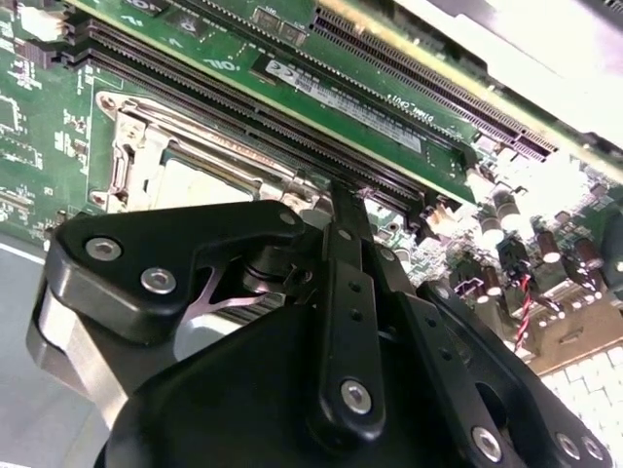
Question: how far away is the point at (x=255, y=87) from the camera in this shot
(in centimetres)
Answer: 10.3

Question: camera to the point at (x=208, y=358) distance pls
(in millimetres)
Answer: 66

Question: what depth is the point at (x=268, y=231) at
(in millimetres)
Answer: 103

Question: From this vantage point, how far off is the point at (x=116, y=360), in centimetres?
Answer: 6.6

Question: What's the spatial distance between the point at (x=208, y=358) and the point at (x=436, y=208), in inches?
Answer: 4.1

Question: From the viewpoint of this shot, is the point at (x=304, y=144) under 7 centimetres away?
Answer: no

